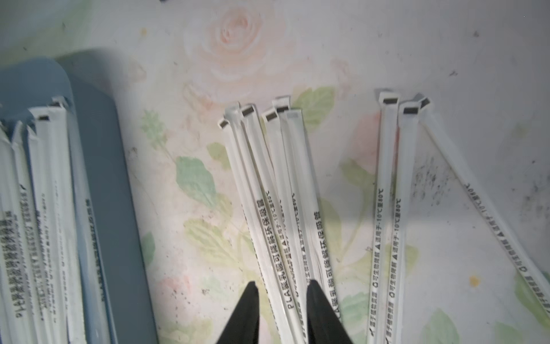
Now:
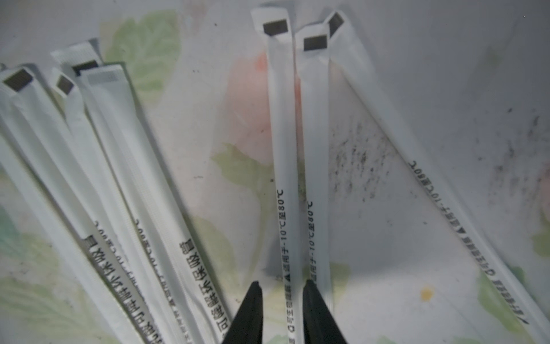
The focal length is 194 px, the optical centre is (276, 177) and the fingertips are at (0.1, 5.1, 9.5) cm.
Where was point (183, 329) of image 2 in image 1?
[306, 269]
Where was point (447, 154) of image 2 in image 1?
[491, 183]
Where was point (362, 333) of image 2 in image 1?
[423, 303]
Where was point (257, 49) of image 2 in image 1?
[376, 110]
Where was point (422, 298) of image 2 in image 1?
[471, 284]
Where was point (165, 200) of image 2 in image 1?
[311, 185]
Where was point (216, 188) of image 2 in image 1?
[338, 183]
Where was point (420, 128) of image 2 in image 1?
[472, 164]
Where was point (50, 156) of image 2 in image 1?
[251, 152]
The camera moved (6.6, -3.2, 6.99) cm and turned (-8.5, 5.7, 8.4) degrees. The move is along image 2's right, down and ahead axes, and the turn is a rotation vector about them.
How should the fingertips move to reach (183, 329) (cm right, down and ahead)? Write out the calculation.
Match in image 1: (306, 269)
Lens distortion: small
Corrected for the turn = (306, 269) rotated by (8.5, -5.7, -8.4) degrees = (296, 231)
Disparity in x = 296 - 183 = 113 px
Pixels from centre = 296 - 276 = 20 px
Depth = (focal length * move right - pixels from centre * move ahead) / disparity = (194 * 6.6 - 20 * 6.99) / 113 = (1280.4 - 139.8) / 113 = 1140.6 / 113 = 10.1 cm
Right of the camera ≈ -4.9 cm
Down from the camera ≈ 7.4 cm
From the fingertips = (right, down, depth) - fingertips = (-4.9, 7.4, 10.1) - (0.1, 5.1, 9.5) = (-5.0, 2.3, 0.6) cm
Between the fingers? no
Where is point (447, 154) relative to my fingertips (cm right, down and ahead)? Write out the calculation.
Match in image 1: (491, 183)
Lens distortion: small, but non-square pixels can throw off triangulation
Depth ≈ 9.6 cm
Right of the camera = (x - centre x) * depth / focal length = (447 - 276) * 9.6 / 194 = 8.5 cm
Down from the camera = (y - centre y) * depth / focal length = (154 - 177) * 9.6 / 194 = -1.1 cm
From the fingertips = (right, down, depth) - fingertips = (8.5, -1.1, 9.6) - (0.1, 5.1, 9.5) = (8.4, -6.2, 0.1) cm
Between the fingers? no
